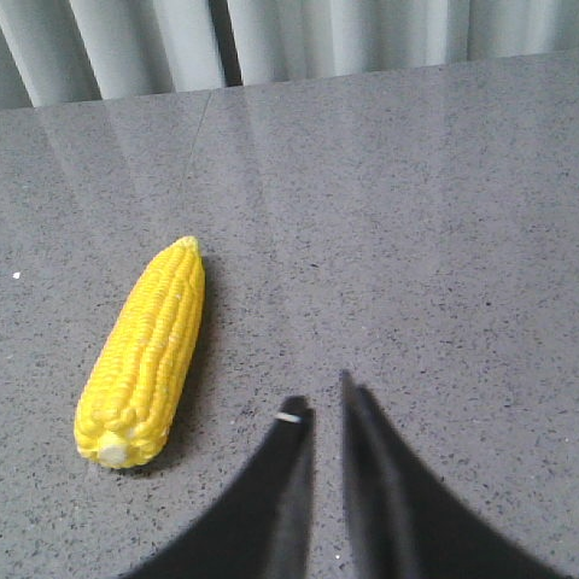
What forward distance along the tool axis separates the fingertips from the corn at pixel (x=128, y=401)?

15.5 centimetres

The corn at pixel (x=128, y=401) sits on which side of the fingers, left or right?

Left

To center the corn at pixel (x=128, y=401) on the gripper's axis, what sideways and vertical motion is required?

9.8 centimetres to the left, 9.0 centimetres down

